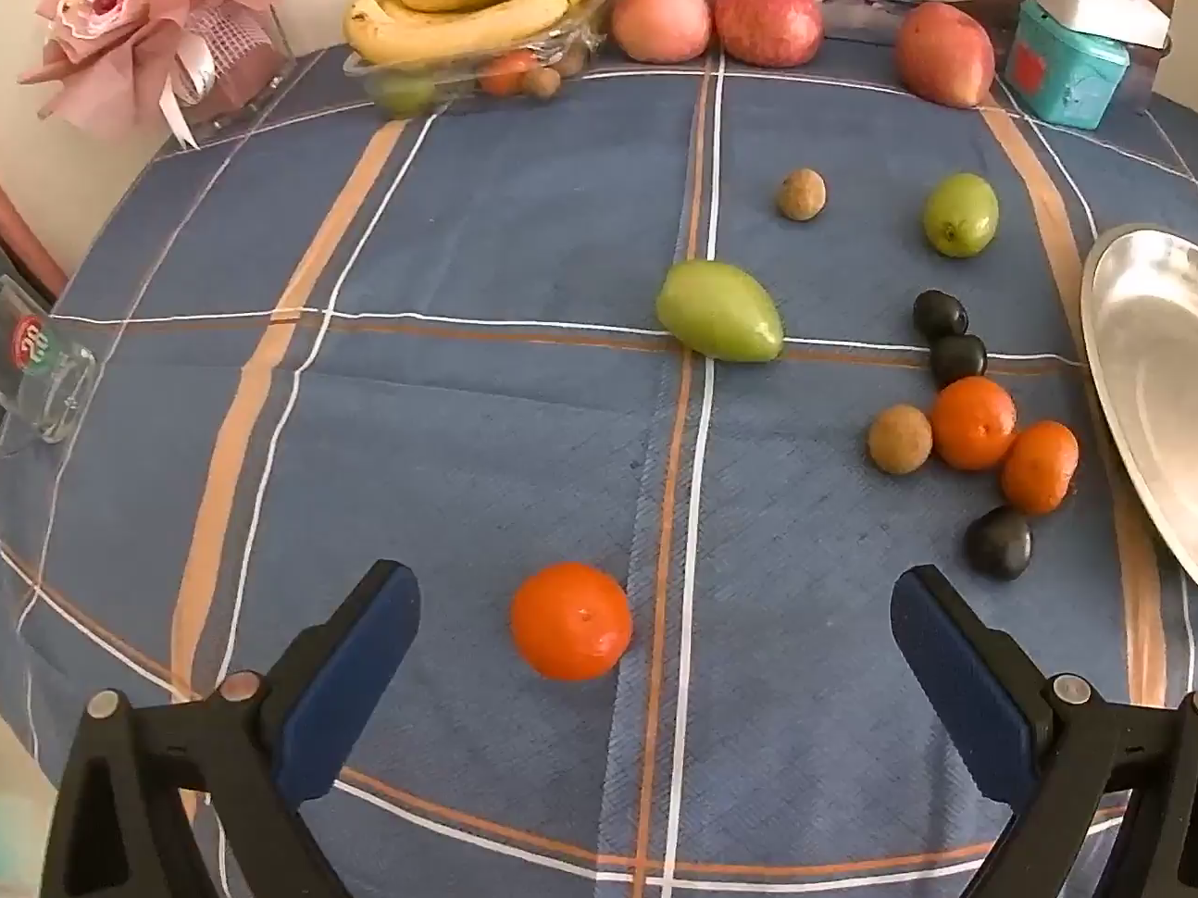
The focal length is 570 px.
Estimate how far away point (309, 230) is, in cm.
29.9
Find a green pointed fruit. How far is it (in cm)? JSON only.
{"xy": [720, 312], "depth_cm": 21.2}
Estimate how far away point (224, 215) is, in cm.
32.7
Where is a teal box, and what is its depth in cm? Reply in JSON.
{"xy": [1069, 67], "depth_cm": 26.8}
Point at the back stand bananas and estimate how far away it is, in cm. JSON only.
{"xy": [475, 2], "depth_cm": 31.4}
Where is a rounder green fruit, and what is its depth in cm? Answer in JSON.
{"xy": [961, 215], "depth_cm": 23.0}
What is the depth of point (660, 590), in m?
0.190
